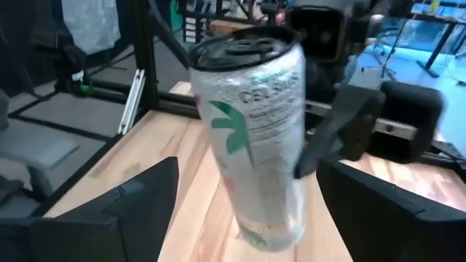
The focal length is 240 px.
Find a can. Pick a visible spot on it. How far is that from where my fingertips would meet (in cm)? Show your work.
Where the fingertips would meet: pixel (254, 169), depth ≈ 10.9 cm
Can: pixel (259, 131), depth ≈ 11.2 cm
Ahead = object depth - fingertip depth = 11.2 - 10.9 = 0.3 cm
Right of the fingertips ≈ 0.3 cm
Down from the fingertips ≈ -1.7 cm
Total distance = √(ahead² + right² + down²) = √(0.3² + 0.3² + (-1.7)²) = 1.8 cm
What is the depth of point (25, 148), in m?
0.462
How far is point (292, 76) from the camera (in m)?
0.104
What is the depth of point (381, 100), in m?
0.146
